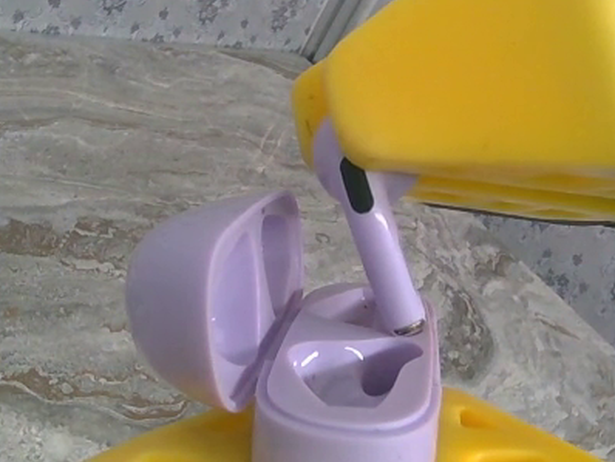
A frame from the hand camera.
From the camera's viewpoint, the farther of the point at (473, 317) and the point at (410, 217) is the point at (410, 217).
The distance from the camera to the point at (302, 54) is 81.7 cm.
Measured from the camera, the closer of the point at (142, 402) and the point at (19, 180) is the point at (142, 402).
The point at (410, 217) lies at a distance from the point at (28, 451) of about 39.6 cm.
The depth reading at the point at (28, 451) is 26.3 cm.
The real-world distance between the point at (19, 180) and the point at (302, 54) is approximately 51.8 cm.
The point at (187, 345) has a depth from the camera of 6.2 cm.
